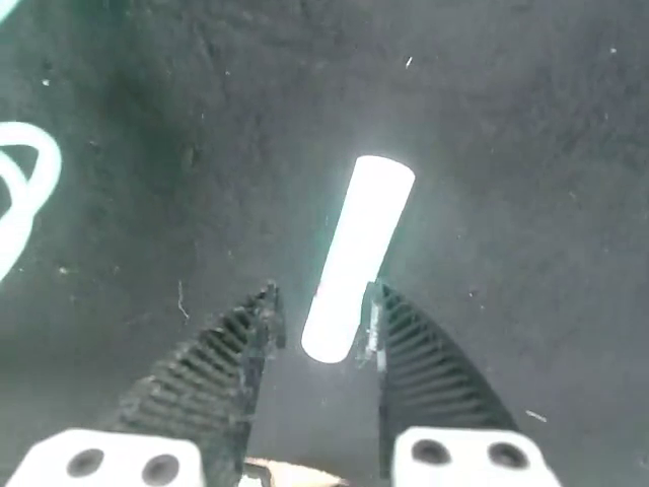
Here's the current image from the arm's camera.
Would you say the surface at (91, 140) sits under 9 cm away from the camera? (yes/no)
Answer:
no
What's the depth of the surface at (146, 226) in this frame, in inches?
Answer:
7.0
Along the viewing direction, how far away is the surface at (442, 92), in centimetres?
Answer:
14.9
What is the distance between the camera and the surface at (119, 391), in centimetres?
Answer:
22.6
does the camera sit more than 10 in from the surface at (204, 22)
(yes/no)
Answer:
no
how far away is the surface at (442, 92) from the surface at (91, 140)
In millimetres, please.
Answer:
121
